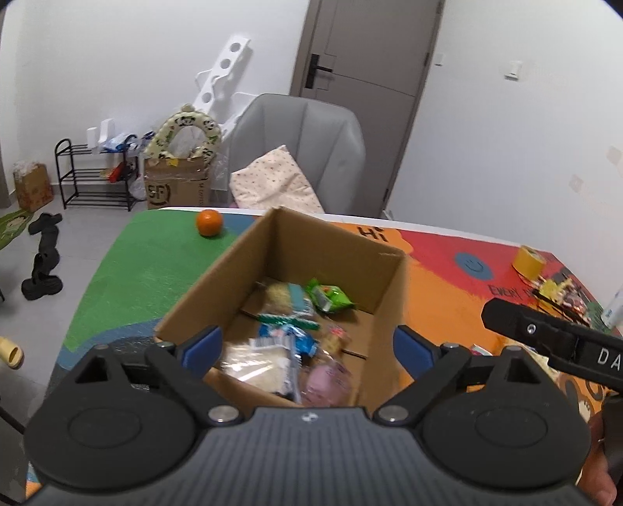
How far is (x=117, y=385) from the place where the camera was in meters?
0.061

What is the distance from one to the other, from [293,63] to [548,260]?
5.647 ft

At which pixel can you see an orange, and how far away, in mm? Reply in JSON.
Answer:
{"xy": [209, 223], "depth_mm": 418}

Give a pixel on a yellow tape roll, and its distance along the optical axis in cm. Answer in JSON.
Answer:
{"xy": [528, 262], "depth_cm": 52.5}

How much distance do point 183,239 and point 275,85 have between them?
5.246 ft

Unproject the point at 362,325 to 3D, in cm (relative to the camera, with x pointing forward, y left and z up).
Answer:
(33.4, -6.3, -7.7)

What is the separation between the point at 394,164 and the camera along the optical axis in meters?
2.028

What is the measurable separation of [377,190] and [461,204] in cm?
88.0

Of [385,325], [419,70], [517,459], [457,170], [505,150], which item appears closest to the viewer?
[517,459]

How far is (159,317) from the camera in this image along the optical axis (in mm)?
290

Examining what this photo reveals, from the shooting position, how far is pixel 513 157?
0.982 metres

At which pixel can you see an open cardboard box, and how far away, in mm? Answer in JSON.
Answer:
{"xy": [384, 280], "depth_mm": 322}

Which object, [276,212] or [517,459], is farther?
[276,212]

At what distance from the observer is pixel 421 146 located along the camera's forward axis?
68.28 inches

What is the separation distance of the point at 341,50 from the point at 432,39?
2.215 feet

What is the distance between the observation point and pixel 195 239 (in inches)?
16.41

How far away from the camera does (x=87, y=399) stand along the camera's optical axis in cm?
5.2

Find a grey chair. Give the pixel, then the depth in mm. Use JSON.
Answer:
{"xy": [300, 148], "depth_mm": 1025}

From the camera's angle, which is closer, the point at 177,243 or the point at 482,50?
the point at 177,243

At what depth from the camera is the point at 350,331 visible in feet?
1.059

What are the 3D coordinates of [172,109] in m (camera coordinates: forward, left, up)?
(1.550, 0.883, 0.978)
